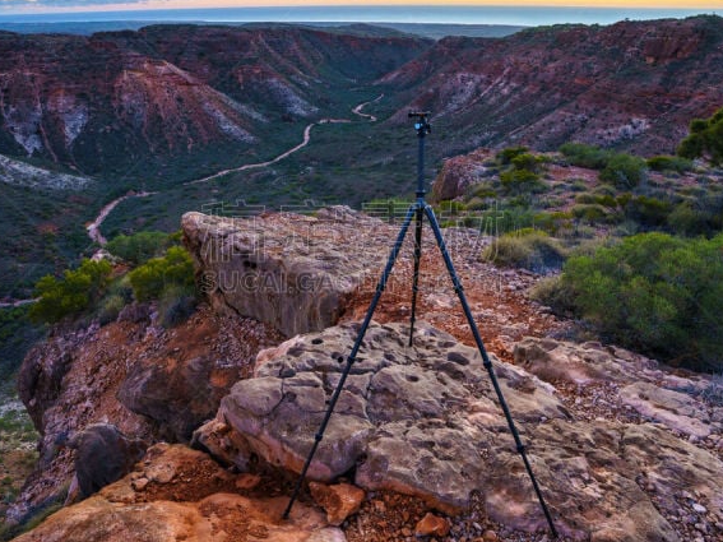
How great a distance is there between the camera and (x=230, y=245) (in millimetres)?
8725

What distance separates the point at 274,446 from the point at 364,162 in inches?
1595

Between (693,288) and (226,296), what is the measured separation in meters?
7.28

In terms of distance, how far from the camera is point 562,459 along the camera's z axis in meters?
4.02

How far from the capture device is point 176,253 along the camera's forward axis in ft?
36.0

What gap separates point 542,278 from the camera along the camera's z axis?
853 cm

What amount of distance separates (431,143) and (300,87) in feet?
107

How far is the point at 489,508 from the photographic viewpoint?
362cm

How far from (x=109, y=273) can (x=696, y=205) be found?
54.8ft

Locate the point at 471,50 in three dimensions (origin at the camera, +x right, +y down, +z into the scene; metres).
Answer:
(14.71, -29.74, 64.81)

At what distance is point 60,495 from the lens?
7789 millimetres

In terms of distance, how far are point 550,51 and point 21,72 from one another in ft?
176

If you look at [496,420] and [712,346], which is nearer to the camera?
[496,420]

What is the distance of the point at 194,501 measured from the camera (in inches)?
153

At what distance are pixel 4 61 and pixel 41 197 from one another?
2535 cm

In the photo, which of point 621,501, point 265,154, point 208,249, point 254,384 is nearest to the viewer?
point 621,501

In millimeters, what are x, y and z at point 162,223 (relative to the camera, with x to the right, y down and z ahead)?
(-13034, -3122, 31584)

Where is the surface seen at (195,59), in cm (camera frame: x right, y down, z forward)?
(-2241, -2863, 6426)

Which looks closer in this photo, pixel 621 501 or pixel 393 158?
pixel 621 501

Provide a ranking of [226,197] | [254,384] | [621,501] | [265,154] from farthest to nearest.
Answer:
[265,154]
[226,197]
[254,384]
[621,501]

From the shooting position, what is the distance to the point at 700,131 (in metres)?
16.3

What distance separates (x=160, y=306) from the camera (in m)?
10.0

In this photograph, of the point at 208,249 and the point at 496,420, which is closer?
the point at 496,420
